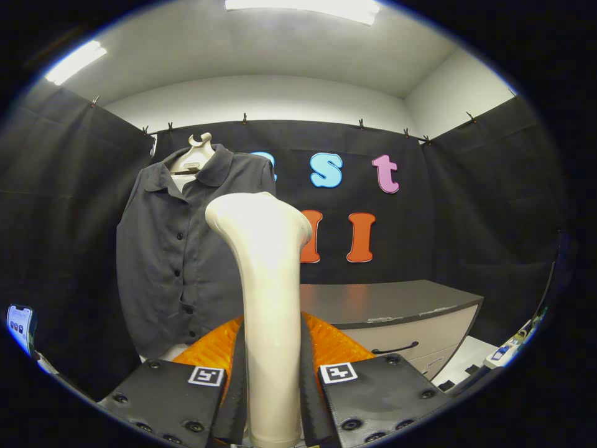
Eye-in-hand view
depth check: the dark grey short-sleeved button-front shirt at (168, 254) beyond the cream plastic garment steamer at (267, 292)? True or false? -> True.
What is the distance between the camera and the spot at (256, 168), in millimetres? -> 494
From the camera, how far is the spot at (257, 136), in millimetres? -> 1210
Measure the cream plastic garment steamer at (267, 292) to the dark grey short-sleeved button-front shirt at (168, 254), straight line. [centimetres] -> 42.0
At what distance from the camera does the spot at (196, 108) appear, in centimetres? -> 157.4
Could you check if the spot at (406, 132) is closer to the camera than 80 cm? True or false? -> False.
